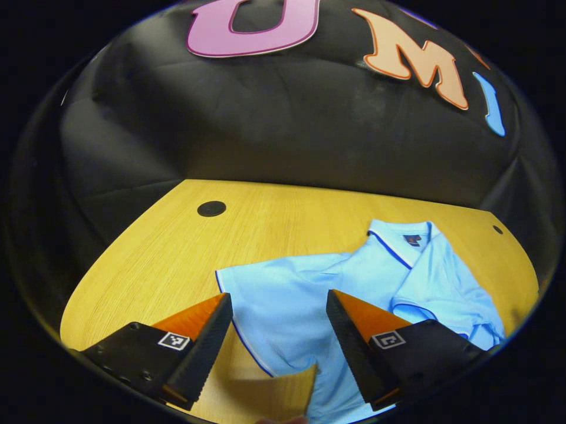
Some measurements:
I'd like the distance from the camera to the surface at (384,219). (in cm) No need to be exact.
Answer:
31
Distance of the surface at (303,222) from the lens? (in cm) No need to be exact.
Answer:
28
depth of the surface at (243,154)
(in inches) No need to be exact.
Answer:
14
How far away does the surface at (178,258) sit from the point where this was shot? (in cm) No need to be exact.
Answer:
20
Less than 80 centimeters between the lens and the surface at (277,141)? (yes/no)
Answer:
yes
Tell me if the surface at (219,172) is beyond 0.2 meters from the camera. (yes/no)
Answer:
yes
